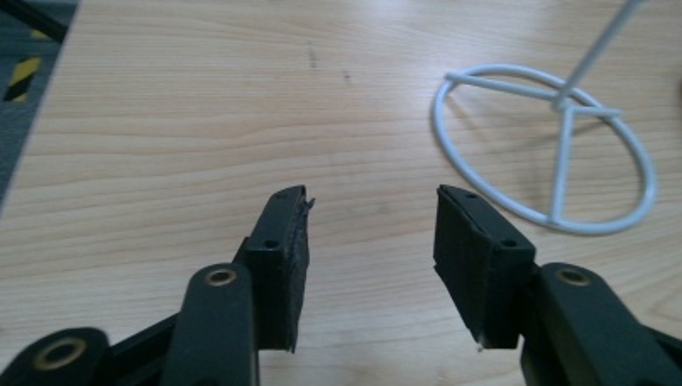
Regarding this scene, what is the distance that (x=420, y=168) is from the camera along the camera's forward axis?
20.1 cm

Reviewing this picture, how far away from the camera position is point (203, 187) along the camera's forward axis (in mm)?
174

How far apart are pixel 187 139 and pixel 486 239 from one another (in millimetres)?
162

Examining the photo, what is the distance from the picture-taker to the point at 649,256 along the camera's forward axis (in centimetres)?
19.0

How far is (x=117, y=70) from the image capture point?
8.31 inches

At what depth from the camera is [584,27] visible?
0.334 metres

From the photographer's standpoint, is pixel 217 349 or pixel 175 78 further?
pixel 175 78

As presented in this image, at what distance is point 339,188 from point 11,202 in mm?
145

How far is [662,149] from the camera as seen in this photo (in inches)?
9.62

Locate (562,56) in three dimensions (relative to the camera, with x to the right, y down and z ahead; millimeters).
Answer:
(178, -109, 297)

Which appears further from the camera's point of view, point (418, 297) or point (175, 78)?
point (175, 78)

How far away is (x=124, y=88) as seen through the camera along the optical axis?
20.4 cm

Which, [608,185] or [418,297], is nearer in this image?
[418,297]

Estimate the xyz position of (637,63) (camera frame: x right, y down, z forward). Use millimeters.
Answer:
(246, -108, 309)

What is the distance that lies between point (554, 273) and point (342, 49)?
22.2cm

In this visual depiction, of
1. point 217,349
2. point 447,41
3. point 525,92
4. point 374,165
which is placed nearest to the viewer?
point 217,349

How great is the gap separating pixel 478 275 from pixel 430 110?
0.552ft

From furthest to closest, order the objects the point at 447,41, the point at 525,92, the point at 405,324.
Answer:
1. the point at 447,41
2. the point at 525,92
3. the point at 405,324

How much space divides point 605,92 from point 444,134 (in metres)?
0.155

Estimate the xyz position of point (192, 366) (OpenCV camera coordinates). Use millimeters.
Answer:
(-20, 24, 49)

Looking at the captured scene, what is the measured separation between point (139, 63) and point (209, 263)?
0.142 m

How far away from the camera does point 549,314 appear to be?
6.5cm

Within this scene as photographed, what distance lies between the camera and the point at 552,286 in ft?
0.217
